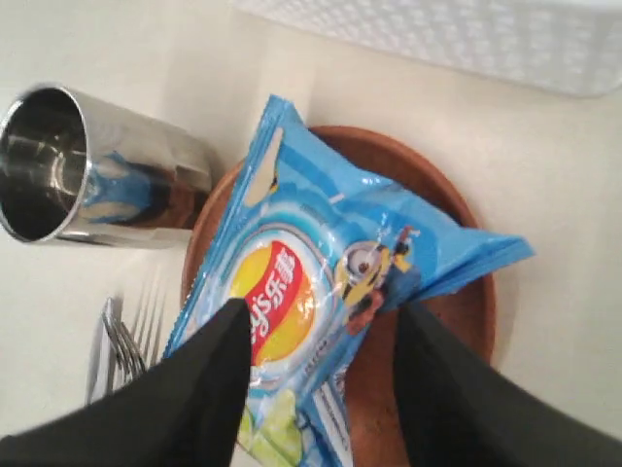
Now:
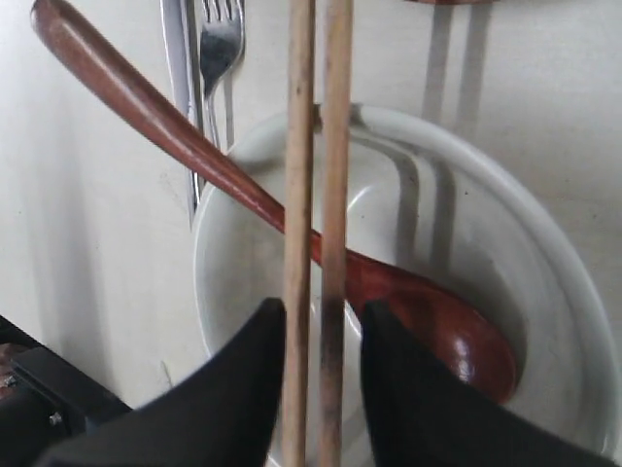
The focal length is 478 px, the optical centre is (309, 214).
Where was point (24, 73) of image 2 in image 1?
out of view
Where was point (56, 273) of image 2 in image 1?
out of view
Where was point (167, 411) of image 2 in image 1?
on the gripper
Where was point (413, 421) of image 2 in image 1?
on the gripper
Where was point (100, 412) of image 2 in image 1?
out of view
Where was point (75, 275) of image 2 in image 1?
out of view
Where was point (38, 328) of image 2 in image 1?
out of view
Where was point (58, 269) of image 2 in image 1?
out of view
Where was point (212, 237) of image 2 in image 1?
out of view
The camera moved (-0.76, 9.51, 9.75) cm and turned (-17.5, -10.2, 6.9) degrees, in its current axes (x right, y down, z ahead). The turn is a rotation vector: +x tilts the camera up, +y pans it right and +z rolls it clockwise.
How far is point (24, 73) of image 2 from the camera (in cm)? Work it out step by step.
Same point in image 1: out of view, so can't triangulate
Estimated depth ≈ 32.3 cm
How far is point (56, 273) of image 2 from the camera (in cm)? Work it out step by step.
Same point in image 1: out of view, so can't triangulate
Estimated depth ≈ 36.0 cm
